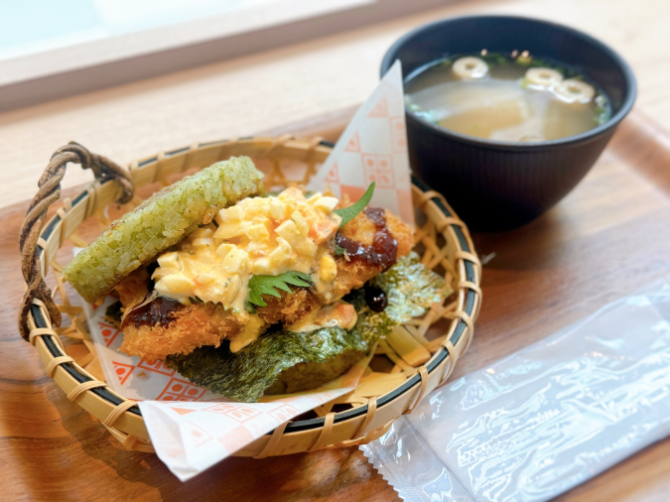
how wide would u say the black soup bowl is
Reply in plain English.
The width across the black soup bowl works out to 0.105 metres.
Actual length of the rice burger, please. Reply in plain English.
The estimated length of the rice burger is 0.141 metres.
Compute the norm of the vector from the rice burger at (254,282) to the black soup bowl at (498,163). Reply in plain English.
From the rice burger at (254,282) to the black soup bowl at (498,163) it is 0.120 metres.
